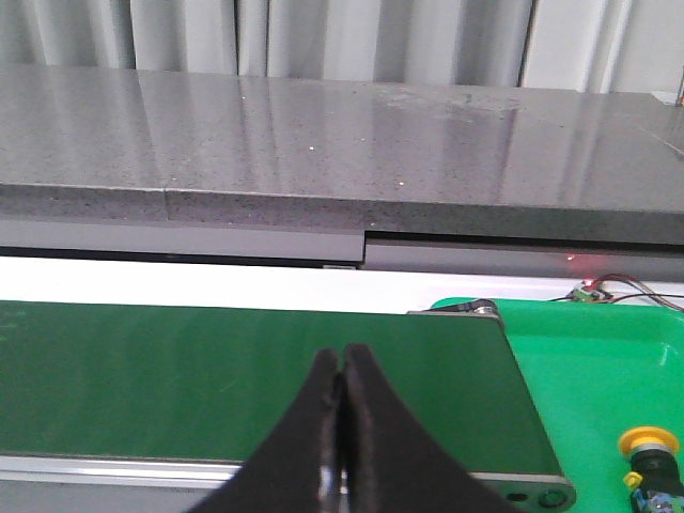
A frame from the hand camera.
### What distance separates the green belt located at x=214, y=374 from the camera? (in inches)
14.3

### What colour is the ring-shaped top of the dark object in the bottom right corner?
Yellow-orange

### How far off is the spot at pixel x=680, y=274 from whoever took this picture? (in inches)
24.2

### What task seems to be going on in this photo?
A gripper seems to be reaching over a flat work surface, perhaps to pick up or place something, though it isn't clear what.

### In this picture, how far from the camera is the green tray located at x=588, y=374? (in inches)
18.8

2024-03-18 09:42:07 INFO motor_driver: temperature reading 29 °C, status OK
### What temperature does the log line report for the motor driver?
The log line reports a motor driver temperature of 29 °C.

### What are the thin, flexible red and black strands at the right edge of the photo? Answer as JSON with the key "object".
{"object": "wires"}

